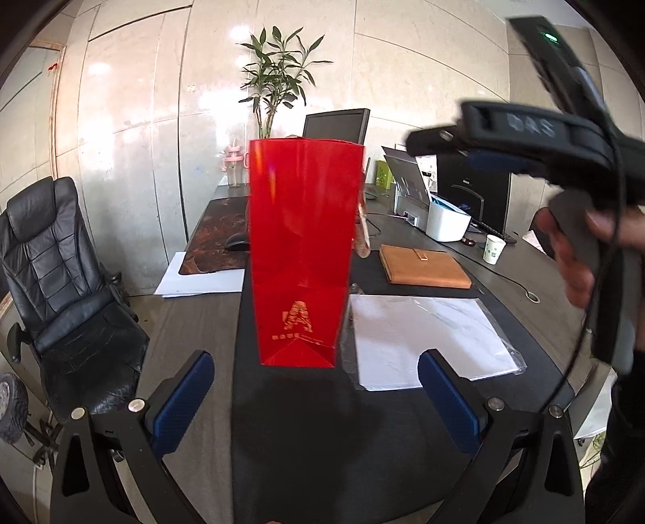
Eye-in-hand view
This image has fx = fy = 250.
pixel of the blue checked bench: Not visible.
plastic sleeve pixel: (427, 339)
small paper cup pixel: (494, 249)
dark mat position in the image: (323, 423)
